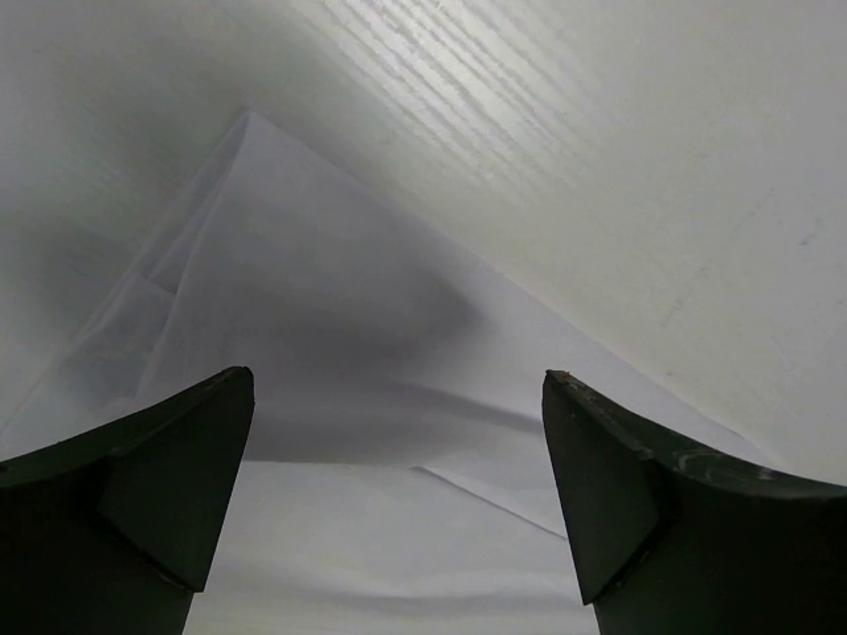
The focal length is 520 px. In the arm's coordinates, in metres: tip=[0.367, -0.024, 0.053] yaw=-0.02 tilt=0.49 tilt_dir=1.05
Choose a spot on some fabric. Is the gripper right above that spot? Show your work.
Fabric: at (395, 508)
Spot straight below the gripper: (372, 322)
Offset right in the image ≈ 0.007 m
Offset up in the image ≈ -0.095 m
Image right, in the arm's axes = (cos(yaw), sin(yaw)) = (cos(-0.02), sin(-0.02)) = (1.000, -0.020)
Image up, in the arm's axes = (-sin(yaw), cos(yaw)) = (0.020, 1.000)
Move = offset right · image right + offset up · image up = 0.007 · (1.000, -0.020) + (-0.095) · (0.020, 1.000) = (0.005, -0.095) m
Target = tip + move = (0.367, -0.024) + (0.005, -0.095) = (0.372, -0.119) m
Length of the move = √(0.005² + (-0.095)²) = 0.095 m
Lined up (within 0.02 m)? 0.095 ≥ 0.02, so no
